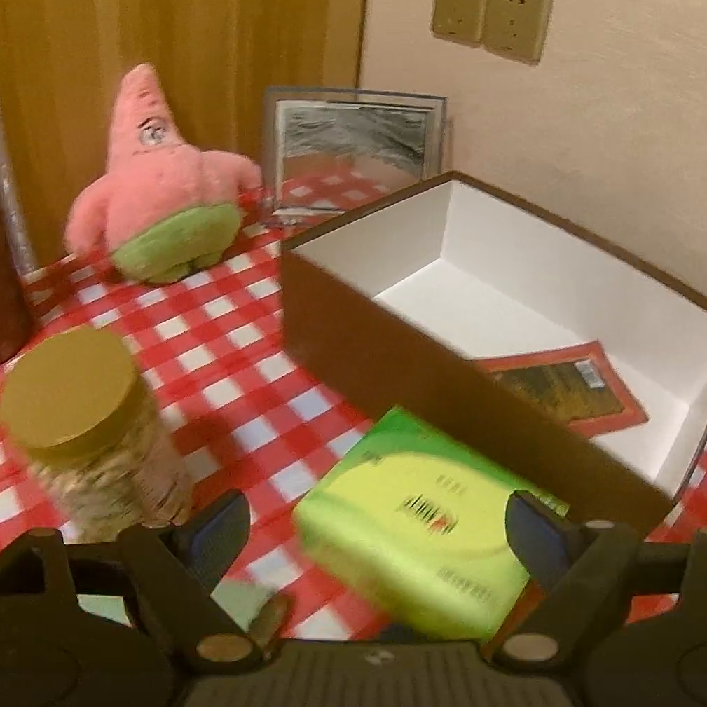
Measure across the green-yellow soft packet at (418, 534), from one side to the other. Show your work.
Real span ≈ 11.2 cm
Opposite edges: (376, 608), (468, 447)
Span in the image = √((468 − 376)² + (608 − 447)²) = 185 px
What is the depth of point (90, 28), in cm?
41.2
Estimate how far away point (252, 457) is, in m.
0.390
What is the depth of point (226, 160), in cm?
54.1
